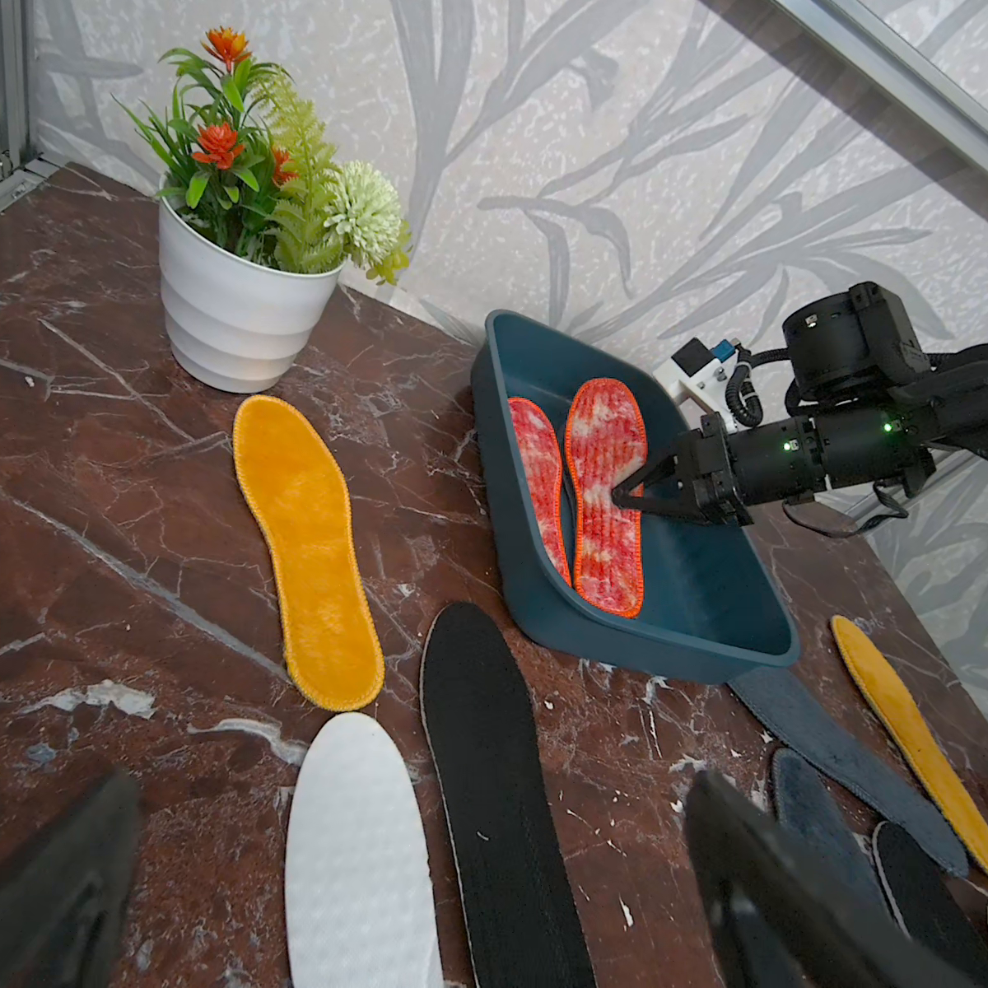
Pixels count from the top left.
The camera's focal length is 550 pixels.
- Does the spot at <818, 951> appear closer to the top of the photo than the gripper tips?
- No.
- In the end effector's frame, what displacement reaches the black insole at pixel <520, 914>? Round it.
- Looks like 5 cm to the right, 22 cm down and 10 cm forward.
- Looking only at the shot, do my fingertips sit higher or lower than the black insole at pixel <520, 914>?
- The fingertips are higher in the shot.
